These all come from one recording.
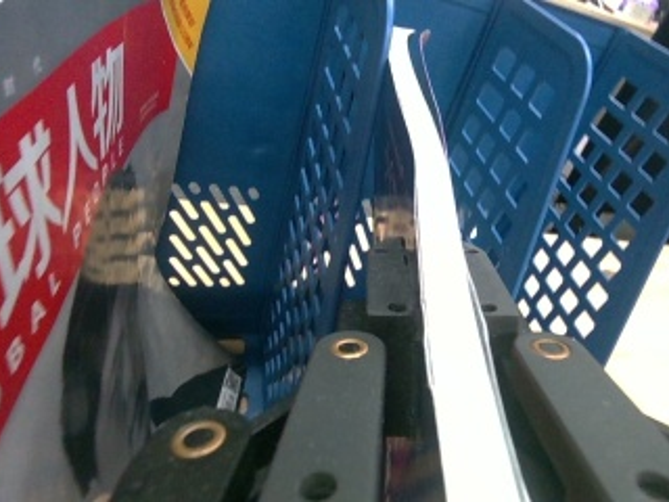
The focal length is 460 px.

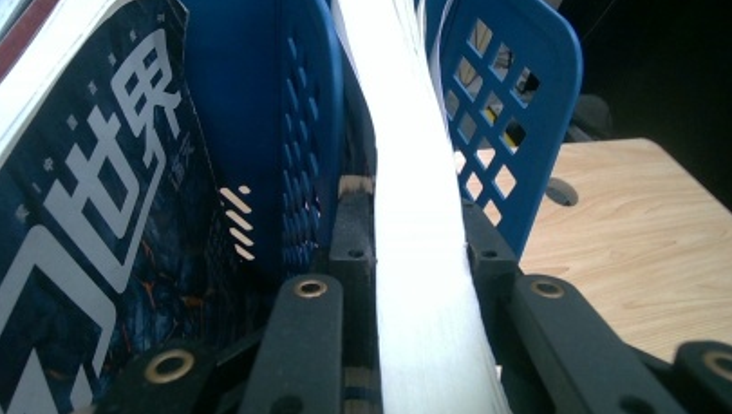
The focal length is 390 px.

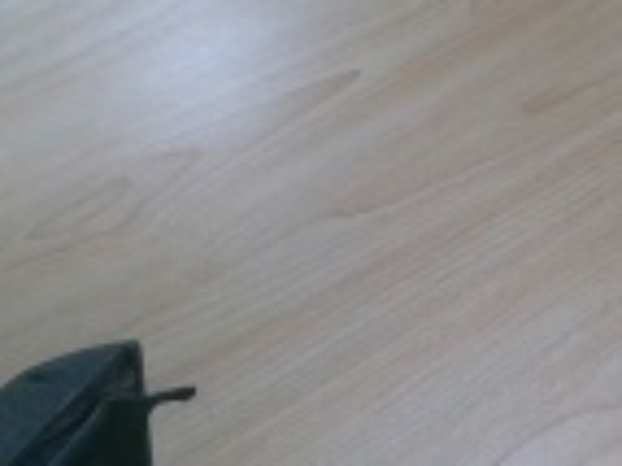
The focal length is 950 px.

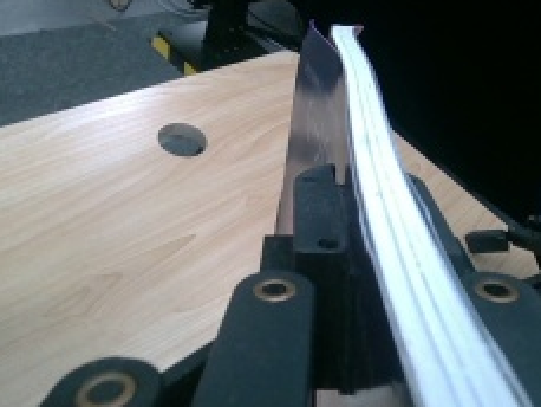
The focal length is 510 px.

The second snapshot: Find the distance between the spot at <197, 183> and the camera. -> It's 180 mm away.
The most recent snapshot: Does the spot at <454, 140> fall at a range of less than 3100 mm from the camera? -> Yep.
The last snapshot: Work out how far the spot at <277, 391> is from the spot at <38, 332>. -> It's about 353 mm.
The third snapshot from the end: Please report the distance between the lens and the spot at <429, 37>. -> Its depth is about 190 mm.
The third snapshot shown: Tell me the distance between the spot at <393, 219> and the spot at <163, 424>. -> It's about 101 mm.
